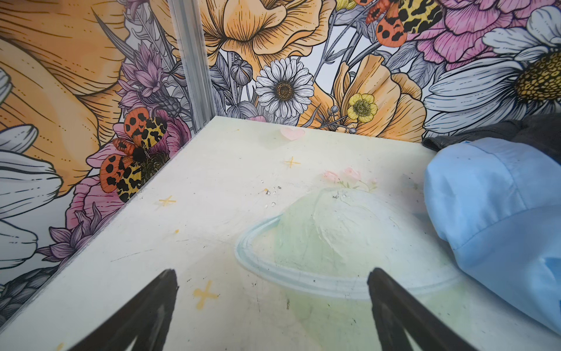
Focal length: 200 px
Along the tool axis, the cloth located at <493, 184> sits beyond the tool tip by 103 millimeters.
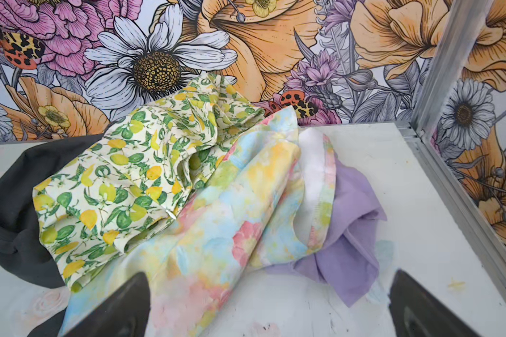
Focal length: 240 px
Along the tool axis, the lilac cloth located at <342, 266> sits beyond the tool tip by 125 millimeters.
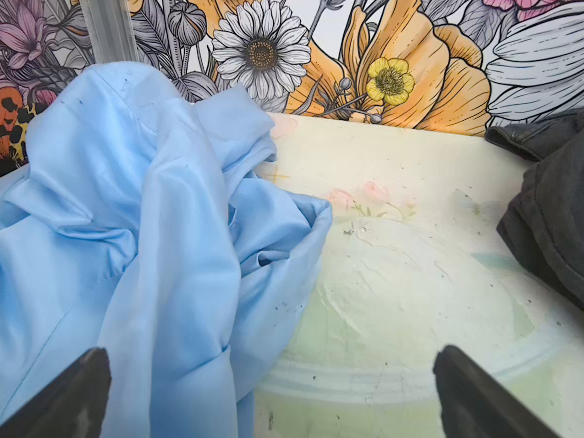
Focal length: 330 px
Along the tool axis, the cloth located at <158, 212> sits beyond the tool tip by 57 millimeters.
